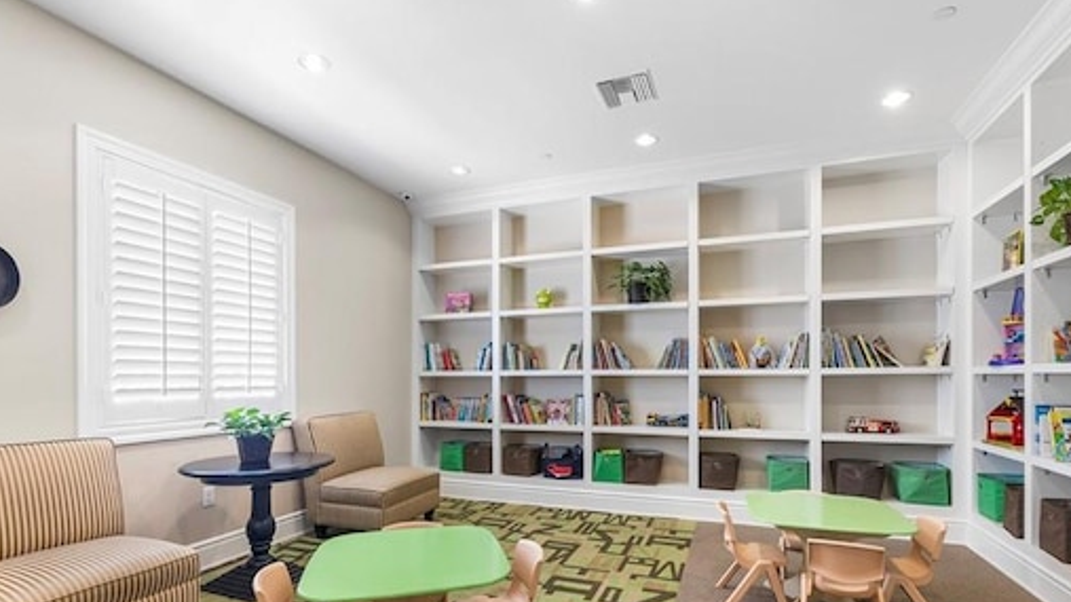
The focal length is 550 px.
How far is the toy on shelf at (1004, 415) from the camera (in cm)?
359.2
